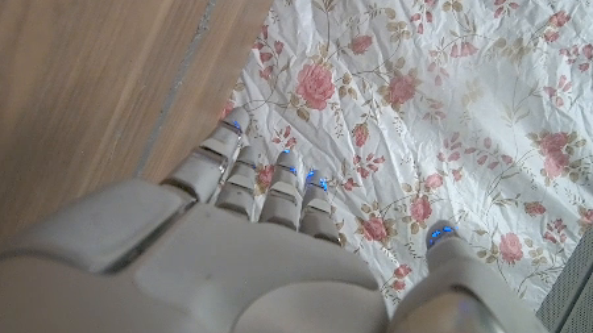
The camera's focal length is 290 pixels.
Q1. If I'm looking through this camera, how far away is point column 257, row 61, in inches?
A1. 22.4 inches

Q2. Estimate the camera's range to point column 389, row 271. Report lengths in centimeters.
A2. 63.8 centimeters

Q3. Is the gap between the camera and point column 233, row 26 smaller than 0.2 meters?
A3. no

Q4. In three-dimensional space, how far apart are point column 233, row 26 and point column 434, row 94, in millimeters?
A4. 401 millimeters

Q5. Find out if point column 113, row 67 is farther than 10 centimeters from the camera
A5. yes

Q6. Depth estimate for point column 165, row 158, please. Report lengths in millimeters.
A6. 398 millimeters

